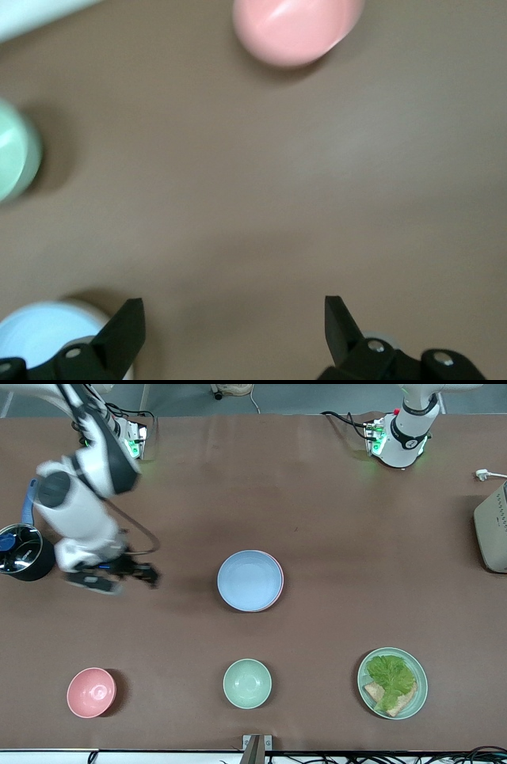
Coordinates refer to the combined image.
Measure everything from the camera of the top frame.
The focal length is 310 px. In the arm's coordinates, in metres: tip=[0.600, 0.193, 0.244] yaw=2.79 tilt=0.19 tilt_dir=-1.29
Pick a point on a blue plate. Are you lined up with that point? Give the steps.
Blue plate: at (40, 333)
Where the gripper would land: (266, 242)
Error right in the picture ≈ -0.292 m
Error up in the picture ≈ -0.111 m
Picture right, in the arm's axes = (cos(yaw), sin(yaw)) = (cos(2.79), sin(2.79)) = (-0.939, 0.344)
Picture up, in the arm's axes = (-sin(yaw), cos(yaw)) = (-0.344, -0.939)
Move = error right * picture right + error up * picture up = -0.292 * (-0.939, 0.344) + (-0.111) * (-0.344, -0.939) = (0.312, 0.004) m
New position = tip + move = (0.600, 0.193) + (0.312, 0.004) = (0.912, 0.197) m
Length of the move = sqrt(0.312^2 + 0.004^2) = 0.312 m
Lined up (within 0.02 m)? 0.312 >= 0.02, so no
